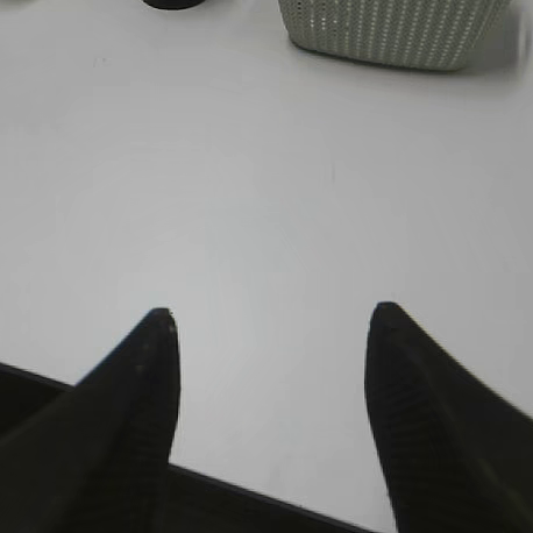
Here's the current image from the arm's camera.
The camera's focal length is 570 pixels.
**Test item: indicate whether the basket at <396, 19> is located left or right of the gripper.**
Right!

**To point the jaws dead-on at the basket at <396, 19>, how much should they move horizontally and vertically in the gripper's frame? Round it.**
The gripper should go 0.11 metres to the right and 0.04 metres up.

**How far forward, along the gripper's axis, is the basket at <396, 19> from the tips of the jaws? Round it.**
0.39 metres from the fingertips.

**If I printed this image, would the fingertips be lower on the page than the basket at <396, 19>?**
Yes.

